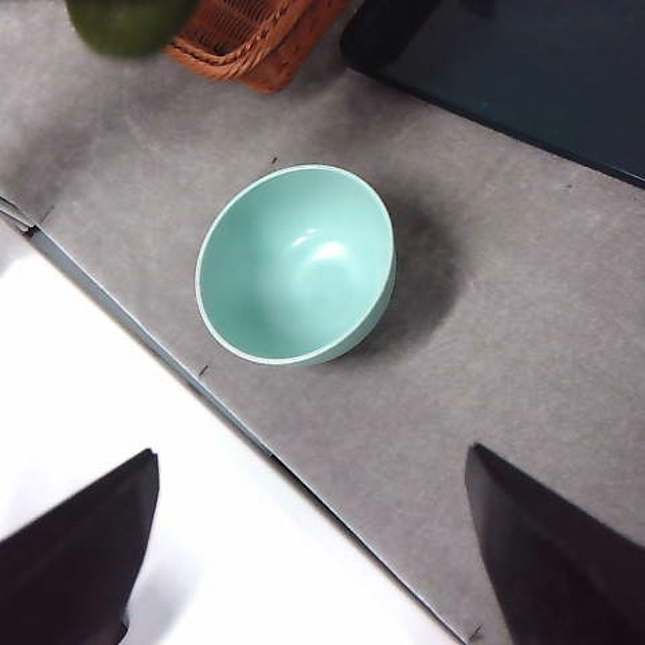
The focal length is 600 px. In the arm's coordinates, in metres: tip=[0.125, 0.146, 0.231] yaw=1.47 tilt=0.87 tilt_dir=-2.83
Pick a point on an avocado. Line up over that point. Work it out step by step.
Avocado: pixel (126, 23)
Where the gripper would land: (491, 536)
Gap right in the picture ~ -0.081 m
Gap up in the picture ~ 0.170 m
Picture right, in the arm's axes = (cos(yaw), sin(yaw)) = (cos(1.47), sin(1.47)) = (0.101, 0.995)
Picture up, in the arm's axes = (-sin(yaw), cos(yaw)) = (-0.995, 0.101)
Move = gap right * picture right + gap up * picture up = -0.081 * (0.101, 0.995) + 0.170 * (-0.995, 0.101) = (-0.177, -0.063) m
Target = tip + move = (0.125, 0.146) + (-0.177, -0.063) = (-0.052, 0.083) m
Length of the move = sqrt((-0.177)**2 + (-0.063)**2) = 0.188 m
Lined up already (within 0.02 m)? 0.188 >= 0.02, so no
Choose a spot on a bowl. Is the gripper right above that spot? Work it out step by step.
Bowl: pixel (294, 262)
Where the gripper would land: (491, 536)
Gap right in the picture ~ -0.102 m
Gap up in the picture ~ 0.167 m
Picture right, in the arm's axes = (cos(yaw), sin(yaw)) = (cos(1.47), sin(1.47)) = (0.101, 0.995)
Picture up, in the arm's axes = (-sin(yaw), cos(yaw)) = (-0.995, 0.101)
Move = gap right * picture right + gap up * picture up = -0.102 * (0.101, 0.995) + 0.167 * (-0.995, 0.101) = (-0.176, -0.085) m
Target = tip + move = (0.125, 0.146) + (-0.176, -0.085) = (-0.051, 0.061) m
Length of the move = sqrt((-0.176)**2 + (-0.085)**2) = 0.195 m
Lined up (within 0.02 m)? 0.195 >= 0.02, so no
